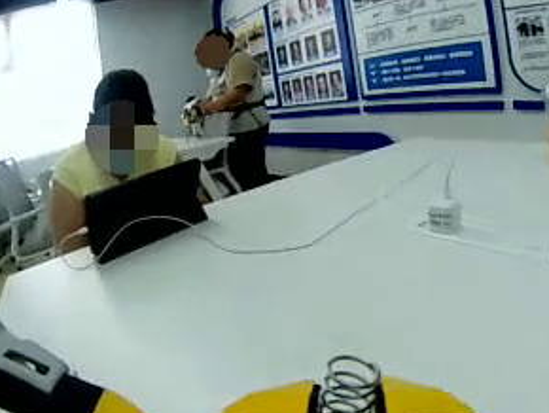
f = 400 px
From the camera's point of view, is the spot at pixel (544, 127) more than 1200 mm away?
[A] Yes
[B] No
A
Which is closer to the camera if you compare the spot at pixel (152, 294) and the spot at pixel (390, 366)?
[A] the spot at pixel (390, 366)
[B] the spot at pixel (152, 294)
A
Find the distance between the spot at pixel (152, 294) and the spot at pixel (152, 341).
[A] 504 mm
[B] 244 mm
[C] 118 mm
C
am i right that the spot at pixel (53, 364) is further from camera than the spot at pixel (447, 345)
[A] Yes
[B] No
B
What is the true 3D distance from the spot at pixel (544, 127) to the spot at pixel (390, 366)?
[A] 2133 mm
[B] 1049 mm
A
